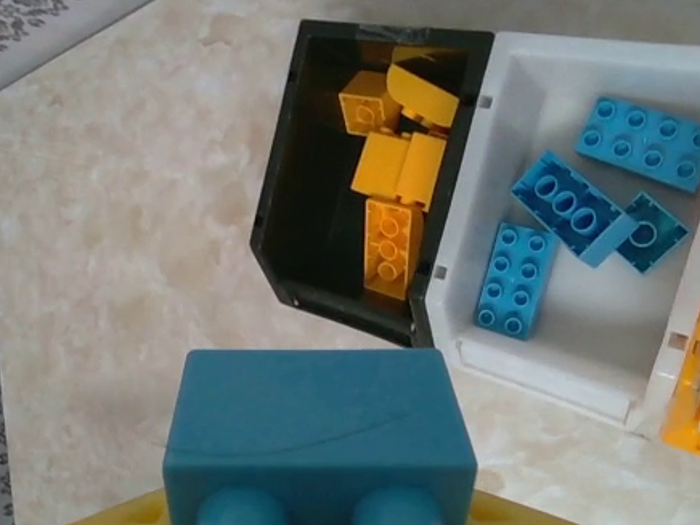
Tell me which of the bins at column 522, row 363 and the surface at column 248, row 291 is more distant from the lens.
the surface at column 248, row 291
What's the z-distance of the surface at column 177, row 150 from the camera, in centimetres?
53.3 cm
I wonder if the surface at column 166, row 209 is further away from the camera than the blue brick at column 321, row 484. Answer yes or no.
yes
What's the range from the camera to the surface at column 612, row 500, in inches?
14.4 in
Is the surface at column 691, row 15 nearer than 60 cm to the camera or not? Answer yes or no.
yes
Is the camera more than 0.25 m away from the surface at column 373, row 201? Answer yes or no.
yes
